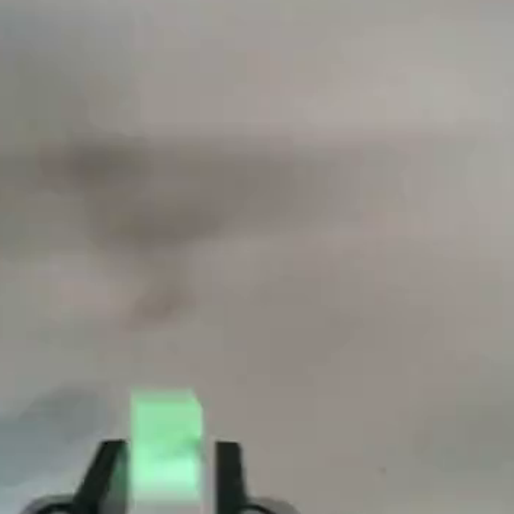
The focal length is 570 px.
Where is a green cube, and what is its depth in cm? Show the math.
Pixel: (166, 434)
Edges: (129, 446), (204, 446)
Size in the image = 204 - 129 = 75 px
Real size ≈ 2.0 cm
Depth = focal length * real size / size in the image = 570 * 2.0 / 75 = 15.2 cm
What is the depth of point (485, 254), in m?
0.225
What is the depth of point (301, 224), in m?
0.194
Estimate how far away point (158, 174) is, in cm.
17.2
